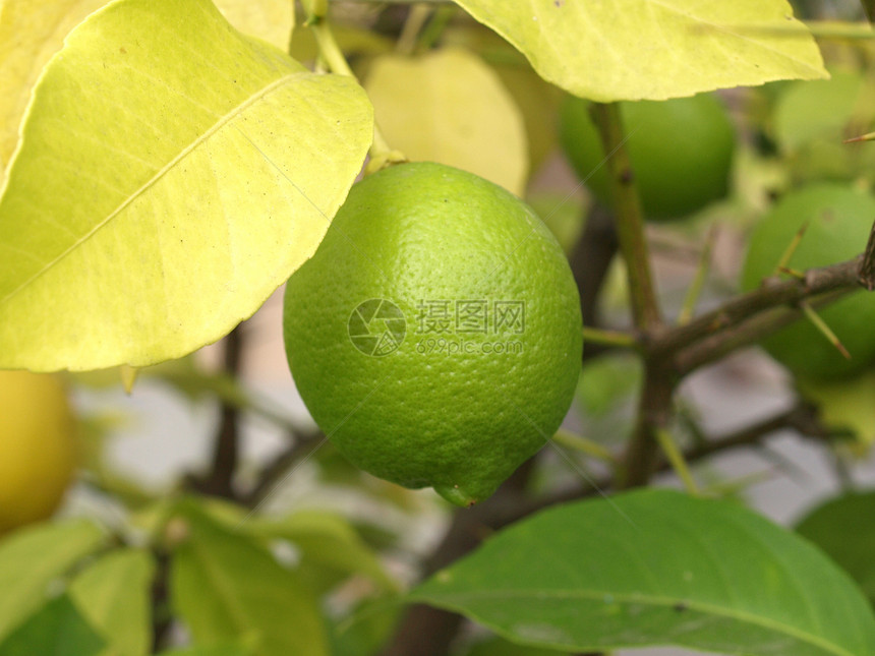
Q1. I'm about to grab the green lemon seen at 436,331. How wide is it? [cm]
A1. 6 centimeters

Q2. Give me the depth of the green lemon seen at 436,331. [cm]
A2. 26 centimeters

